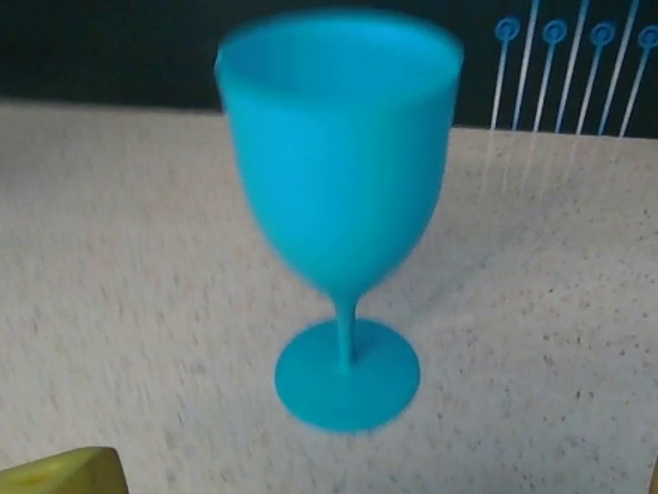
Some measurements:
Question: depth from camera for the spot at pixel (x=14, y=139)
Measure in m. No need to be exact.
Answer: 0.52 metres.

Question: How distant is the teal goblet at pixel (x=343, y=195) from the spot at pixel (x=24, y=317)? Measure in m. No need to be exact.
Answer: 0.24 metres.

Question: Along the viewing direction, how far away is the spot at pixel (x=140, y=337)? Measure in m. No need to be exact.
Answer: 0.33 metres.

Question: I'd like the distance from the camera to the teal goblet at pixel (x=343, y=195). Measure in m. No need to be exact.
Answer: 0.19 metres.

